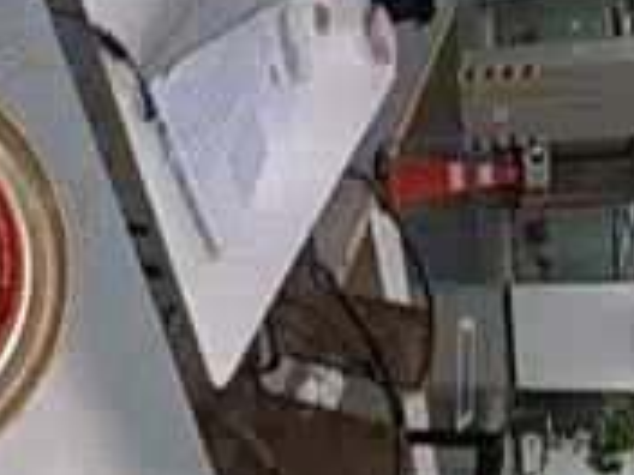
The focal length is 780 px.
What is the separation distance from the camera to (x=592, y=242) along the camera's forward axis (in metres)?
10.64

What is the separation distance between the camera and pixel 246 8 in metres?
0.73

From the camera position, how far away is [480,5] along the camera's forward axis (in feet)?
34.18

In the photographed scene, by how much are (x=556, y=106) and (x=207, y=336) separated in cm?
756.3

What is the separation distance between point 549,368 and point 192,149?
11.32 meters

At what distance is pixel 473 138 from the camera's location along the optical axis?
8280 millimetres

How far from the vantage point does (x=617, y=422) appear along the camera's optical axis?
1089.2 centimetres

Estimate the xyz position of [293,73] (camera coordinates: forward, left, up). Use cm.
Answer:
(119.9, 3.5, 24.9)

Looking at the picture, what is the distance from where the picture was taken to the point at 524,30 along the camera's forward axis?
10378mm

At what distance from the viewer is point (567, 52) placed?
787.9 centimetres

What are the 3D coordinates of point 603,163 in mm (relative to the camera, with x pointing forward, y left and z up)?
(10296, -3795, 975)

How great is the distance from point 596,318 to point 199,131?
431.20 inches

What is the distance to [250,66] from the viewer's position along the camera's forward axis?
1048 mm

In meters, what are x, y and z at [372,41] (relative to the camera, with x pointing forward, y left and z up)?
(1.667, -0.119, 0.416)

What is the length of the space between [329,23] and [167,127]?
0.67 metres

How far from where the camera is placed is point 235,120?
3.266 feet
